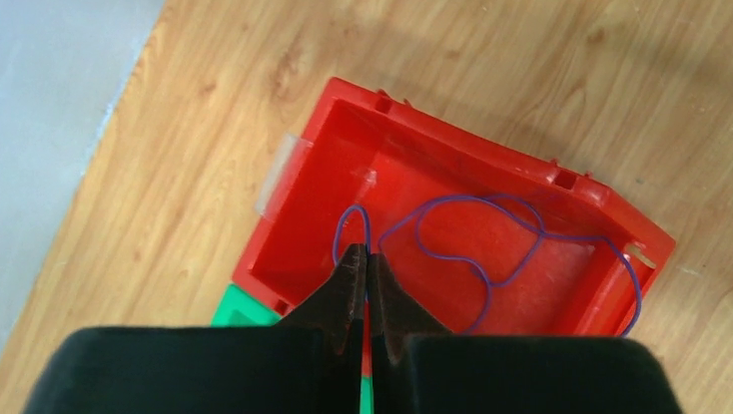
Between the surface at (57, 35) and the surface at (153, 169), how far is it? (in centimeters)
around 11.7 centimeters
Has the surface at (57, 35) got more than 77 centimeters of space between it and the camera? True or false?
false
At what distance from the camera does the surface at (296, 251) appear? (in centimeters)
around 25.0 centimeters
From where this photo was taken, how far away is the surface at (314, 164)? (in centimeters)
around 22.7 centimeters
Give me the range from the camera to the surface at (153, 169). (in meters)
around 0.360 meters
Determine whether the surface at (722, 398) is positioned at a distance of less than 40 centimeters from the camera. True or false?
true
